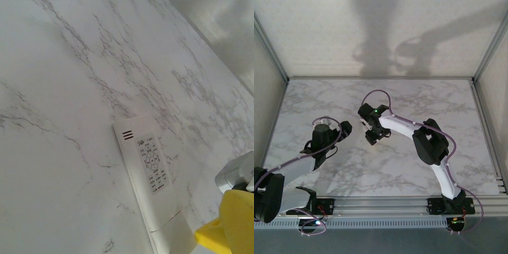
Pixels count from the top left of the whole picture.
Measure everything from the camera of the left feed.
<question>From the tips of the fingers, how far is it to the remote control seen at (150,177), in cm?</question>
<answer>14.2 cm</answer>
